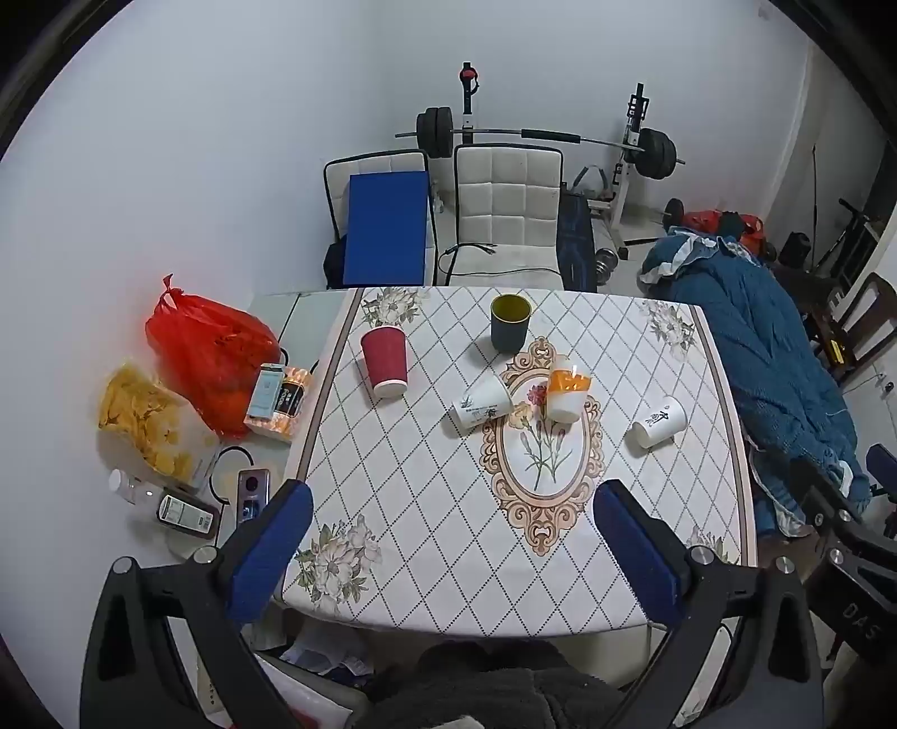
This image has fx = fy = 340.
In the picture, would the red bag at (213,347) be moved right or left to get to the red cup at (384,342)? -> right
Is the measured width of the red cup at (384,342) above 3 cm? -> yes
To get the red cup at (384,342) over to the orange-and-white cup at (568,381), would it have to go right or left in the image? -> right
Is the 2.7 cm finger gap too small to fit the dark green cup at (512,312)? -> yes
